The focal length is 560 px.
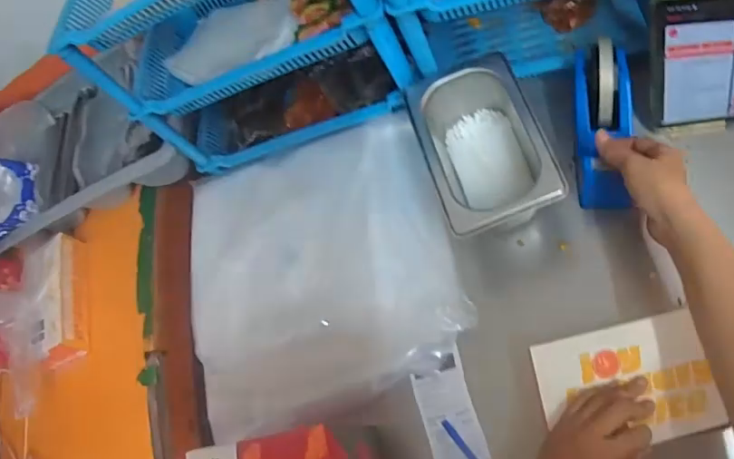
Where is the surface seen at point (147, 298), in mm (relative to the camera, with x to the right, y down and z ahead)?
(-311, 85, 732)

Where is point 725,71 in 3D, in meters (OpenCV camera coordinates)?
(0.346, -0.171, 0.460)

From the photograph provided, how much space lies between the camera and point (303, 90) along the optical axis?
27.27 inches

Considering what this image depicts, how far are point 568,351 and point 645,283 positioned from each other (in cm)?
13.1

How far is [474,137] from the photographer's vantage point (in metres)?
0.58

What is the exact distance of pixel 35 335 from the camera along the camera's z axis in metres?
0.69

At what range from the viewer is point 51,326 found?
70.3 centimetres

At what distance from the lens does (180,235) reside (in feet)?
2.50

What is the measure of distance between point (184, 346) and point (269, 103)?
0.33 metres

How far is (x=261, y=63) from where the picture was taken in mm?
577

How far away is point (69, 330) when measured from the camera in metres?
0.71

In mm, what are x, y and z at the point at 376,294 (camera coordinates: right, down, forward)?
(9, 66, 569)

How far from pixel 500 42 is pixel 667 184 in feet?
1.04

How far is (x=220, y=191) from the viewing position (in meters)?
0.68

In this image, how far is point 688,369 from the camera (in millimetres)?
401
